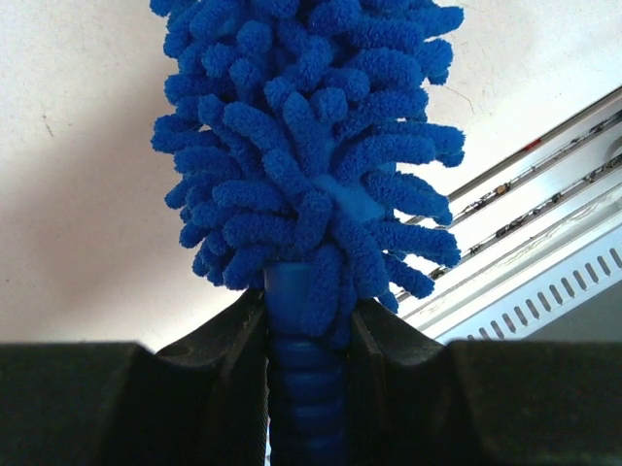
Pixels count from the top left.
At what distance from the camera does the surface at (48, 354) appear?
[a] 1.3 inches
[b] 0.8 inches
[a]
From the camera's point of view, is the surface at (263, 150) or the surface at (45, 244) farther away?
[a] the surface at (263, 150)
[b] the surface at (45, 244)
[b]
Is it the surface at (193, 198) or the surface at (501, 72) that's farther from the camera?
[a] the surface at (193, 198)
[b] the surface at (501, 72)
[b]
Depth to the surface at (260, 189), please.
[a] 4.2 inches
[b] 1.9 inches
[a]
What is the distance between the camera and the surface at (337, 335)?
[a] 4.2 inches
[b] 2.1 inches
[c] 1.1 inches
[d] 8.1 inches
[a]
